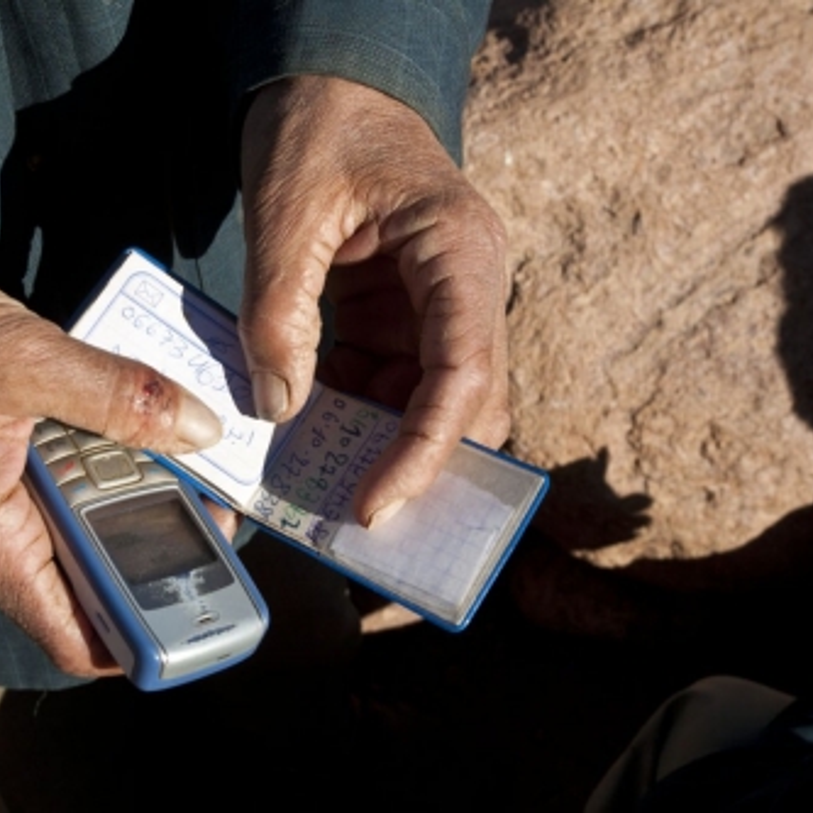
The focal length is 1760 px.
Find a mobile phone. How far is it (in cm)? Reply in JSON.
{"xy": [142, 557], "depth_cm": 48.8}
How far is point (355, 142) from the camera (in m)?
0.507
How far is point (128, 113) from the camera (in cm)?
54.9
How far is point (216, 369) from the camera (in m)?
0.525
